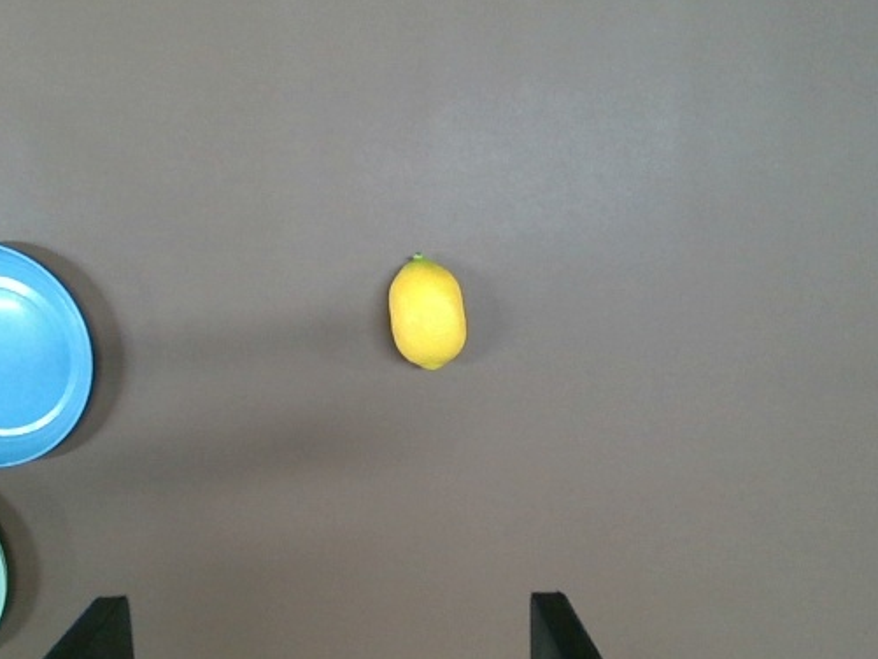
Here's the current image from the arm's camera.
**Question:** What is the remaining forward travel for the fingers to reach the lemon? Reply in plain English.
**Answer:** Something like 37.0cm.

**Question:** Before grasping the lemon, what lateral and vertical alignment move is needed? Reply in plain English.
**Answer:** 5.2cm to the right and 5.1cm up, then it's aligned.

